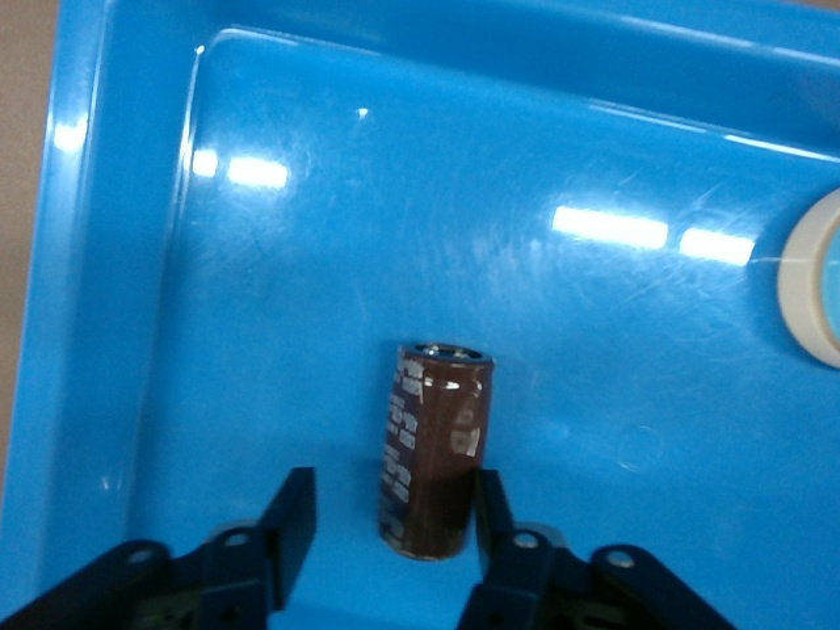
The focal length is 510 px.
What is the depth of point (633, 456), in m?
0.173
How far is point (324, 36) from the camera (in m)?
0.157
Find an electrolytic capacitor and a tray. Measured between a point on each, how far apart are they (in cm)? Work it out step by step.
Electrolytic capacitor: at (435, 449), depth ≈ 14.9 cm
Tray: at (118, 263), depth ≈ 15.1 cm
Difference in the image plane ≈ 10.9 cm
Depth difference = 15.1 − 14.9 = 0.2 cm
Straight-line distance = √(difference in the image plane² + depth difference²) = √(10.9² + 0.2²) = 10.9 cm
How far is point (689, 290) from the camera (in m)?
0.166
